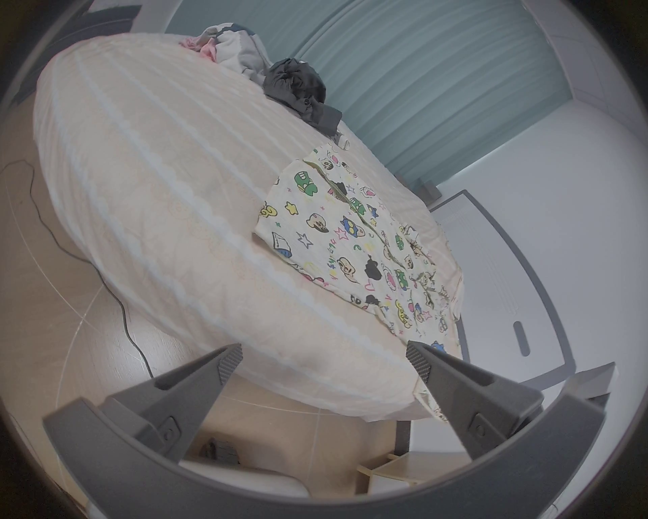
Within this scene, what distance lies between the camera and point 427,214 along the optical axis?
33.90 inches

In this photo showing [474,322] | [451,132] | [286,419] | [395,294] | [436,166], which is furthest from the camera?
[436,166]

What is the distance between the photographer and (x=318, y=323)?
195 millimetres

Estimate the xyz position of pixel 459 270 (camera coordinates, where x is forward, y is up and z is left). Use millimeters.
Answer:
(654, -46, -602)

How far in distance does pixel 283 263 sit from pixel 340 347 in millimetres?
125

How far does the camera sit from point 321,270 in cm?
22.1

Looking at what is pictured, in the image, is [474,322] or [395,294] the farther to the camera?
[474,322]

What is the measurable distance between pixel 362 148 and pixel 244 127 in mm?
938

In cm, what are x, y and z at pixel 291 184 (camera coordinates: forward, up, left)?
(26.5, 12.1, 5.2)

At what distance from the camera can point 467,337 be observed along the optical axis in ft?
2.07

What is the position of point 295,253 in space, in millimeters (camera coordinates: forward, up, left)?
(199, 8, 33)

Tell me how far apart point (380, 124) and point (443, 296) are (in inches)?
59.04

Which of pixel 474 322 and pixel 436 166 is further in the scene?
pixel 436 166

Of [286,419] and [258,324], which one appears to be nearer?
[258,324]

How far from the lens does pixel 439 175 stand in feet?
4.88

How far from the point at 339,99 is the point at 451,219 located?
4.399ft

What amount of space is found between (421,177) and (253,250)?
193.9cm

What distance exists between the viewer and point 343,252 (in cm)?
28.2

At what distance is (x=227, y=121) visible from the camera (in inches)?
9.26

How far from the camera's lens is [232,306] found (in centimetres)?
15.2

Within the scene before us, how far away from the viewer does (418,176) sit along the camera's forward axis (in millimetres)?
1557

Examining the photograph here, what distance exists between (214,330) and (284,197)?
7.57 inches

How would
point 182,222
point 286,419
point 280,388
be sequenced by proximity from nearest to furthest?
point 182,222
point 280,388
point 286,419
